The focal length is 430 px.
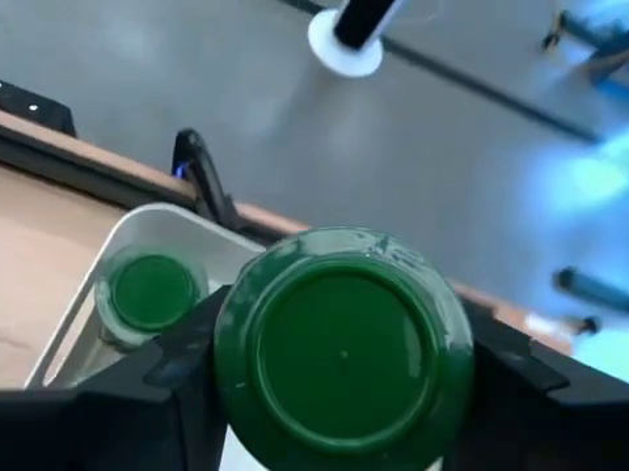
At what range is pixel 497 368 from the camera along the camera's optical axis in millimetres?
72

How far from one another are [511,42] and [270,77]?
4.050 ft

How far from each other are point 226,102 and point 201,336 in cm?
134.6

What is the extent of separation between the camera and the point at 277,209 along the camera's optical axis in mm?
1268

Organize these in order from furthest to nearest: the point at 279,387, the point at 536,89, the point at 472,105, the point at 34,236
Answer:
the point at 536,89 > the point at 472,105 > the point at 34,236 > the point at 279,387

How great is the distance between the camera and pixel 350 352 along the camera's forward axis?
7.0cm

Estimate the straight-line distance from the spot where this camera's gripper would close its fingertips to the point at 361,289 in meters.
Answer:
0.039

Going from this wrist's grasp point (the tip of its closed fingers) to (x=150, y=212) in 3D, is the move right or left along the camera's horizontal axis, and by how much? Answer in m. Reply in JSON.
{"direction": "left", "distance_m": 0.086}

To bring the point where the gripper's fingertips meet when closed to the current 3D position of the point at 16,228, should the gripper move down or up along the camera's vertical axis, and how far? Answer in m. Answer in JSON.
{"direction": "up", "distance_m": 0.022}

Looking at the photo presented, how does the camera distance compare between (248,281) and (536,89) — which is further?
(536,89)

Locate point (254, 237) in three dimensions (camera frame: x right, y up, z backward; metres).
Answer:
(-0.042, -0.001, -0.294)

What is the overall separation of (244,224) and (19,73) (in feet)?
3.990

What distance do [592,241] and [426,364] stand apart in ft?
6.582

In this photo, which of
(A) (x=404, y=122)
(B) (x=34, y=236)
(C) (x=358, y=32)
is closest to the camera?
(B) (x=34, y=236)

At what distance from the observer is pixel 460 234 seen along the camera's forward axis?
1.511 metres

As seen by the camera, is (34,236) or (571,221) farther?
(571,221)

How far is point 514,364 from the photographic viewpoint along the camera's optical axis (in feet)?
0.226

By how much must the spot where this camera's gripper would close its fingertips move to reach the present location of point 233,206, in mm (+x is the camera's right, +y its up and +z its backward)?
(-58, 38, -173)

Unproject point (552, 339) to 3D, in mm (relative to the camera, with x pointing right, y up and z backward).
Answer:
(196, -86, -362)

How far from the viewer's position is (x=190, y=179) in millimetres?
286

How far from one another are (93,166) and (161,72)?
114.9 centimetres

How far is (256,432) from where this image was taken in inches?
2.69

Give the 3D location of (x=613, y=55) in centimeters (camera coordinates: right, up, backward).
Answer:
(140.9, 85.0, -208.1)

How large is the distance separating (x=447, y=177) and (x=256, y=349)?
159.3 centimetres

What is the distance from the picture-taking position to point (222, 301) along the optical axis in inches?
3.52

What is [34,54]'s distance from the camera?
45.21 inches

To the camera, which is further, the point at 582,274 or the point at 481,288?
the point at 582,274
